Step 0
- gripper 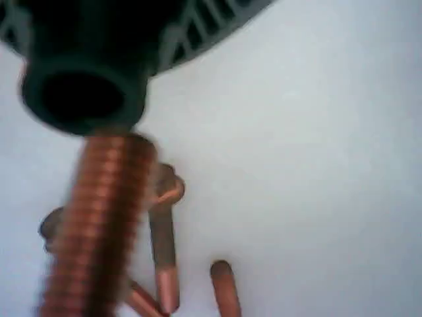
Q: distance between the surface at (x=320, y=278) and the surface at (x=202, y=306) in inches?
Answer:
3.2 inches
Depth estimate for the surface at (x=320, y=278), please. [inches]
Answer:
It's 7.9 inches away.
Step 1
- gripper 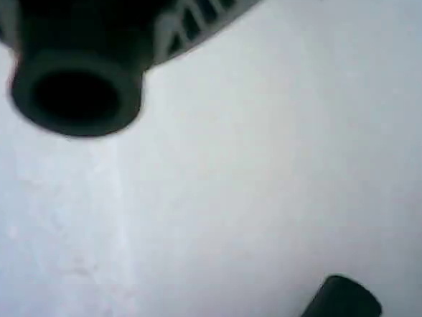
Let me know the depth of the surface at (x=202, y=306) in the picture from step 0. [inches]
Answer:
Looks like 7.5 inches.
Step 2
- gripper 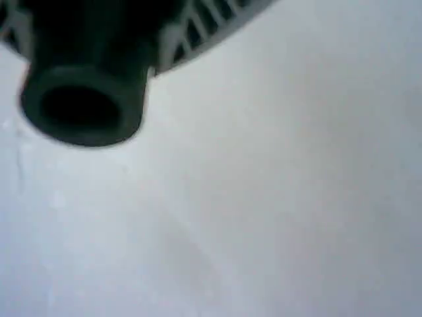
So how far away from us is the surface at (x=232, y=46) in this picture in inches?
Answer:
Roughly 7.2 inches from the viewpoint.
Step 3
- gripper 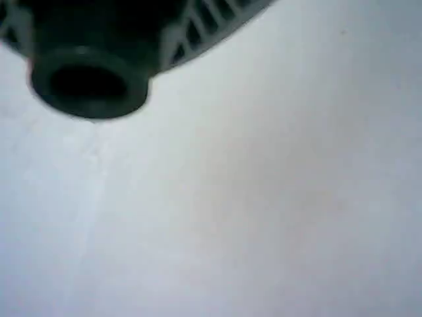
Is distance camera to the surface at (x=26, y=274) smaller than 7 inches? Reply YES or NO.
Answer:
NO
